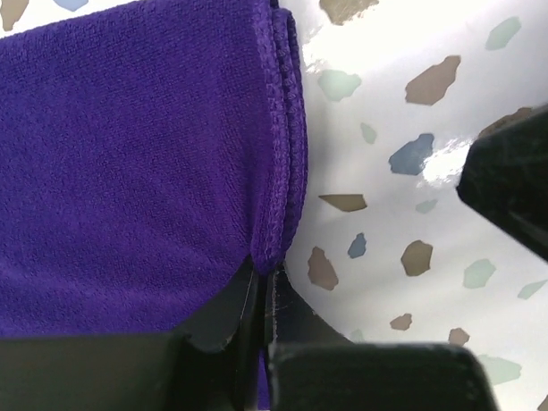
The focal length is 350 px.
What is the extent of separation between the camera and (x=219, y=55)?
12.1 cm

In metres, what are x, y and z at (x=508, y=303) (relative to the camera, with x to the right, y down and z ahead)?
(0.096, 0.040, 0.138)

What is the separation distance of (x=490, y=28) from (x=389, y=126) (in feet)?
0.14

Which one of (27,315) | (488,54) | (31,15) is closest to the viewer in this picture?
(488,54)

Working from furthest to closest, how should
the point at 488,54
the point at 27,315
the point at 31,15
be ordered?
the point at 27,315 > the point at 31,15 > the point at 488,54

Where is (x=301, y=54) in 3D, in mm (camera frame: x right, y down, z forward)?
(10, -55, 126)

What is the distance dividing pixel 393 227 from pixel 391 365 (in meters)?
0.11

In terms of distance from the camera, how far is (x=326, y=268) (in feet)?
0.49

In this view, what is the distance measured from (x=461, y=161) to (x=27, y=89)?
0.17 meters

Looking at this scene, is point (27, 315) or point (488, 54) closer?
point (488, 54)

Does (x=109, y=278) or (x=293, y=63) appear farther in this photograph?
(x=109, y=278)

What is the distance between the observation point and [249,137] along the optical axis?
0.13 meters

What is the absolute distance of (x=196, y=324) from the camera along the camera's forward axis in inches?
3.15

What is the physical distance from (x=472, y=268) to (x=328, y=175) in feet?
0.23

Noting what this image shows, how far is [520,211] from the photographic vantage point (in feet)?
0.16

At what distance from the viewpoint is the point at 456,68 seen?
11.7 cm

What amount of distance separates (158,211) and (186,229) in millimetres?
13

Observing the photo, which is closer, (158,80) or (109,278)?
(158,80)

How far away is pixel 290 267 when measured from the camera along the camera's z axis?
152mm

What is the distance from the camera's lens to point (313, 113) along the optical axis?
131 mm

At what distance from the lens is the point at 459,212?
0.430 feet

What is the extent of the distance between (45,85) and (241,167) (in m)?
0.08

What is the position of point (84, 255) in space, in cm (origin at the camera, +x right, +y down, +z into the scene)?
(-8.3, 2.2, 15.4)
